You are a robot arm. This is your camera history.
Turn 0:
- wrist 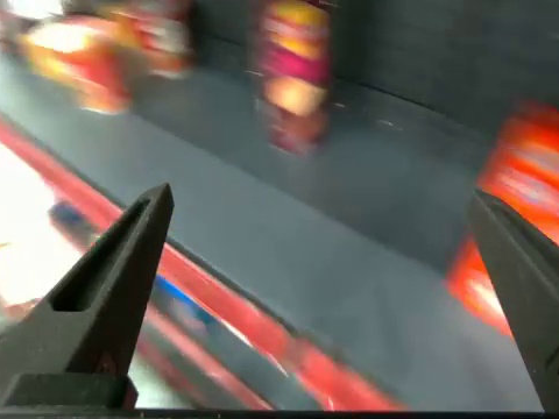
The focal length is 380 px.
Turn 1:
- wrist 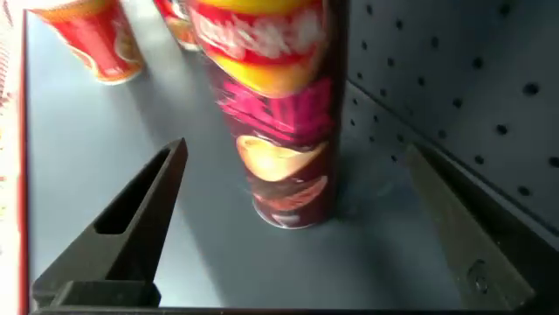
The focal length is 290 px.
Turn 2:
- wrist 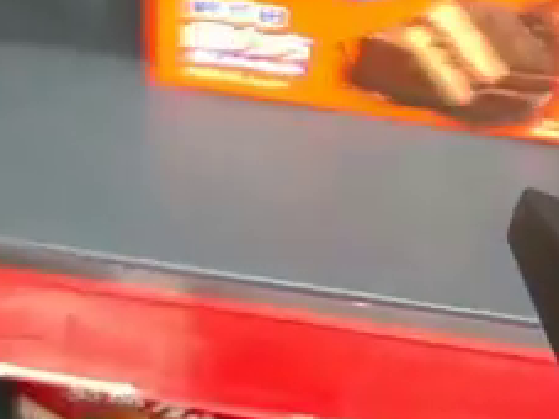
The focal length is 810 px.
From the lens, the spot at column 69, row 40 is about 0.38 m away.
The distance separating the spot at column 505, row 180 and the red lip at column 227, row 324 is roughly 0.14 m.
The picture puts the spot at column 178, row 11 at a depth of 0.34 m.
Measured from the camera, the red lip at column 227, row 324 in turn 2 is 0.28 m away.
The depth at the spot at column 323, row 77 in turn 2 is 0.35 m.
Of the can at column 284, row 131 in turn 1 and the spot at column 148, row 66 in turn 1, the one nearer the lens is the can at column 284, row 131 in turn 1.
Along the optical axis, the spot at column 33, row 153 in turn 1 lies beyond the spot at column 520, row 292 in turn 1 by 0.26 m.
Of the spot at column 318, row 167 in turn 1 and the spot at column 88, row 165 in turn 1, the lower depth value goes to the spot at column 318, row 167 in turn 1.
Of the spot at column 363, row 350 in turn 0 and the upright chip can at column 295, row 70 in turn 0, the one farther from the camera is the upright chip can at column 295, row 70 in turn 0.
